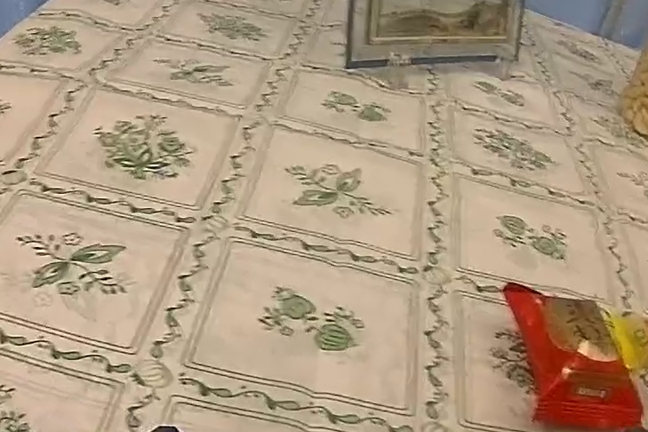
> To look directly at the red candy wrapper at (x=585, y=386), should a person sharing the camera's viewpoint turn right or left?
right
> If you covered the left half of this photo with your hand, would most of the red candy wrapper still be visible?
yes
